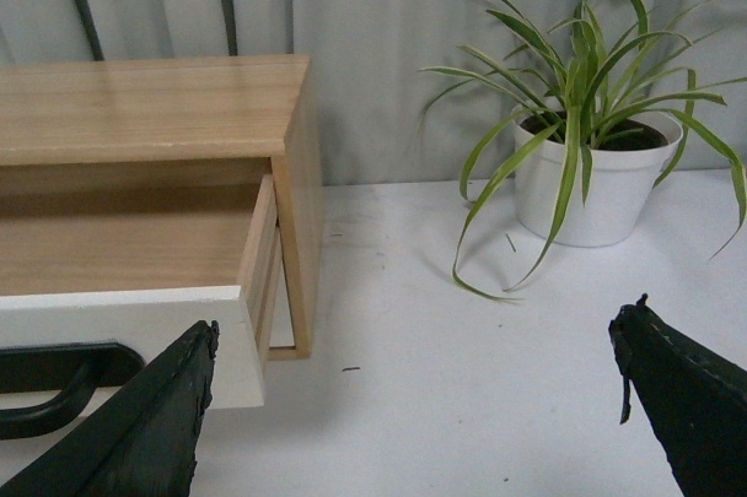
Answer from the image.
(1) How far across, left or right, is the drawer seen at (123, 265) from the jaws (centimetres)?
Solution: 18.3 centimetres left
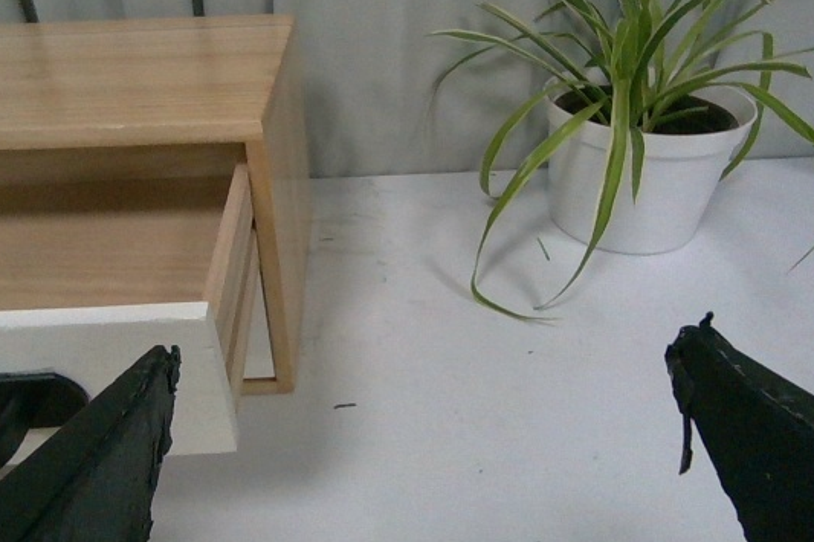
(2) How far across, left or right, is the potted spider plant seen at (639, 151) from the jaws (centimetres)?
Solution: 21.8 centimetres right
